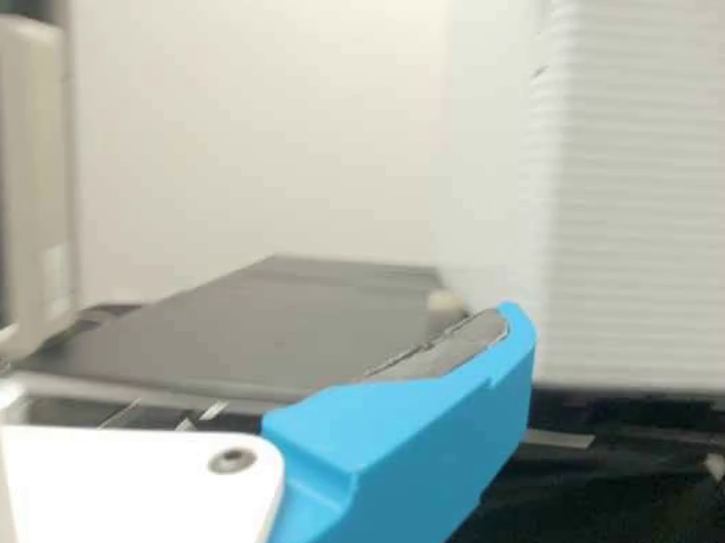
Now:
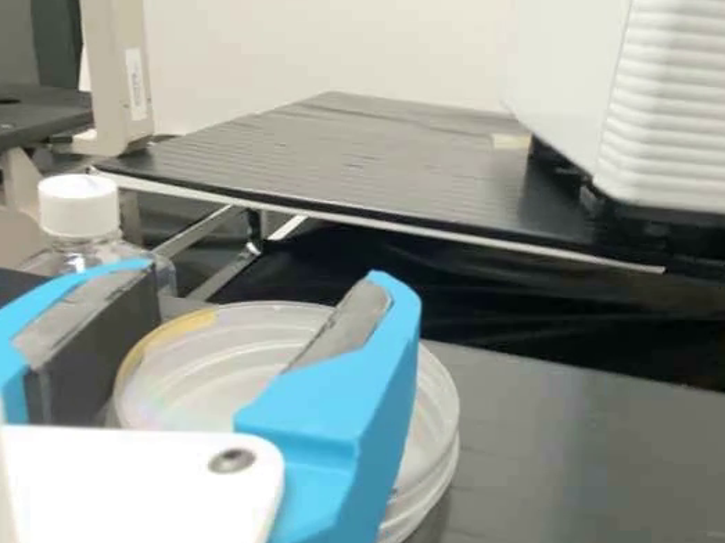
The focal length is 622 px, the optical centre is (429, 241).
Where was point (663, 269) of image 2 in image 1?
[591, 439]
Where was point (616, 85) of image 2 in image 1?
[513, 268]
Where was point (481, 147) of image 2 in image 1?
[416, 308]
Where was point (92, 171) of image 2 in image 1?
[7, 370]
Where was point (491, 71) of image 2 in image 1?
[433, 225]
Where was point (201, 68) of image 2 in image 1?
[148, 236]
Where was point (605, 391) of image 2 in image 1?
out of view
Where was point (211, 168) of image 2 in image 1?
[131, 357]
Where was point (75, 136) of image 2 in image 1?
out of view
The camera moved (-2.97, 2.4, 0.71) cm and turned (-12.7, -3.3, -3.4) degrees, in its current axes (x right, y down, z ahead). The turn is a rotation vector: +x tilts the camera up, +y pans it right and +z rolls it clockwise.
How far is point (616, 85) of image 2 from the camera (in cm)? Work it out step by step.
Match in image 1: (513, 268)
Lens distortion: small
With the camera's turn undone = (513, 268) rotated by (12.7, 3.3, 3.4) degrees = (554, 135)
Shift in x = 554 - 616 = -62 px
Pixels from centre = 554 - 429 = 125 px
Depth = (focal length · move right - pixels from centre · move ahead) / shift = (622 · (-2.97) - 125 · 0.71) / (-62) = (-1847.34 - 88.75) / (-62) = -1936.09 / (-62) = 31.2 cm
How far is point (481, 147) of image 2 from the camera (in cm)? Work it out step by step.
Match in image 1: (416, 308)
Lens distortion: small
With the camera's turn undone = (416, 308) rotated by (12.7, 3.3, 3.4) degrees = (452, 170)
Shift in x = 452 - 481 = -29 px
Pixels from centre = 452 - 429 = 23 px
Depth = (focal length · move right - pixels from centre · move ahead) / shift = (622 · (-2.97) - 23 · 0.71) / (-29) = (-1847.34 - 16.33) / (-29) = -1863.67 / (-29) = 64.3 cm
